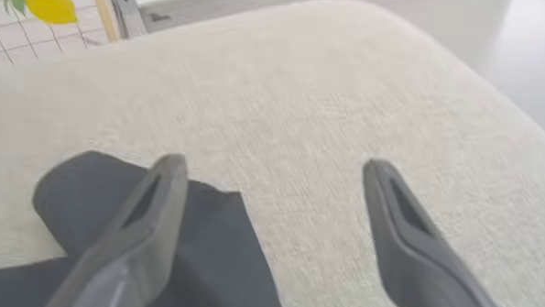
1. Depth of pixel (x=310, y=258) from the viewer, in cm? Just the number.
24.6
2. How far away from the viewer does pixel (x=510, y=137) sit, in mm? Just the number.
313
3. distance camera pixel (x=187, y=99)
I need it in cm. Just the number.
34.1
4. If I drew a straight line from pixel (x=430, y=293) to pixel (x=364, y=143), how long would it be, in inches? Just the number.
9.3
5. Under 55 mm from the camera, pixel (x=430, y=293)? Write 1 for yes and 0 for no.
0
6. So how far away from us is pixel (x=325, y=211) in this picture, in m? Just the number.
0.268
